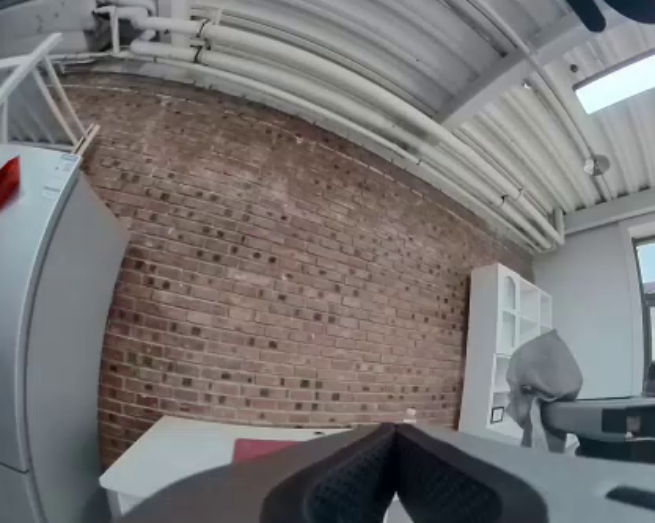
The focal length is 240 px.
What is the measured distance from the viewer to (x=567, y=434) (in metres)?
0.10

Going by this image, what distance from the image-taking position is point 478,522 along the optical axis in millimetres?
32

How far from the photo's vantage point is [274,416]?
3.365 feet

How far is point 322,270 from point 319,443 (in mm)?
1249

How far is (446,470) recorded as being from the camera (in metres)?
0.05

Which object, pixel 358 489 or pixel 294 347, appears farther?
pixel 294 347

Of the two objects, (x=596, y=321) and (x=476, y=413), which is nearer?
(x=476, y=413)

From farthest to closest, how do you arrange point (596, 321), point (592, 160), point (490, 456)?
1. point (596, 321)
2. point (592, 160)
3. point (490, 456)

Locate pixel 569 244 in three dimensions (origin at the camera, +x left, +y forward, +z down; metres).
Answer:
(-2.720, 1.872, -0.367)

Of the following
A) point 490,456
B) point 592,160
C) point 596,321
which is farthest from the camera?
point 596,321

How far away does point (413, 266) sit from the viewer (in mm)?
1550

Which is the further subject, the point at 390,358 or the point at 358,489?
the point at 390,358

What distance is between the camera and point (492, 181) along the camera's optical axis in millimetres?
1549

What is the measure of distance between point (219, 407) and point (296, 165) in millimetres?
1344

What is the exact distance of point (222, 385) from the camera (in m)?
1.01

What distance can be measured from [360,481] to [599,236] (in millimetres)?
3295

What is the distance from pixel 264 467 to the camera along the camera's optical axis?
0.06m

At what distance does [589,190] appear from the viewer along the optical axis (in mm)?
1543

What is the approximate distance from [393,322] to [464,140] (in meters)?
1.59

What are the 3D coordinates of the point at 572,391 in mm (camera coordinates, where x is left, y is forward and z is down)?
(-200, 108, 102)

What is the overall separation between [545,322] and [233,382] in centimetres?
256.8

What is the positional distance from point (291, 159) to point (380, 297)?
0.99 m

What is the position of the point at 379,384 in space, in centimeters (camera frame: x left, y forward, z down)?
(-27.8, 123.4, 71.3)
